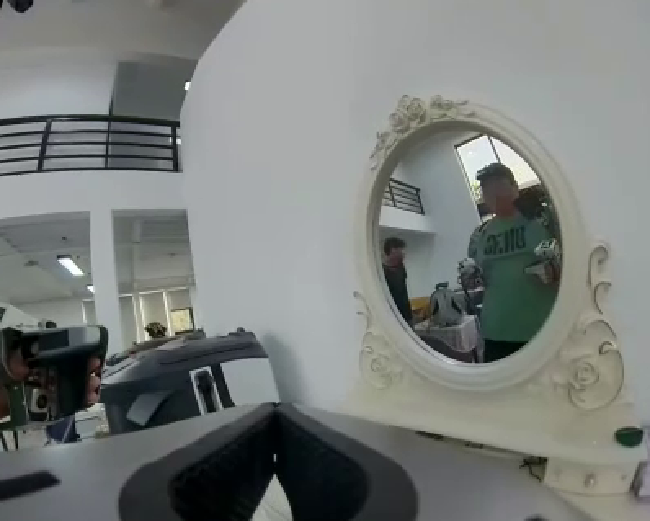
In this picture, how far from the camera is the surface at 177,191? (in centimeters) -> Depth: 235.3 centimeters.
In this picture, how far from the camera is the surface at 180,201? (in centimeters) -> Depth: 235.0 centimeters.
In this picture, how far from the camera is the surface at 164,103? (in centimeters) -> Depth: 305.6 centimeters.
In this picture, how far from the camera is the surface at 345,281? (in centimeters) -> Depth: 81.7 centimeters.
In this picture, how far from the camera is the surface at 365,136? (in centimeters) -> Depth: 72.3 centimeters.
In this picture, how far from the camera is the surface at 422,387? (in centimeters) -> Depth: 61.0 centimeters.
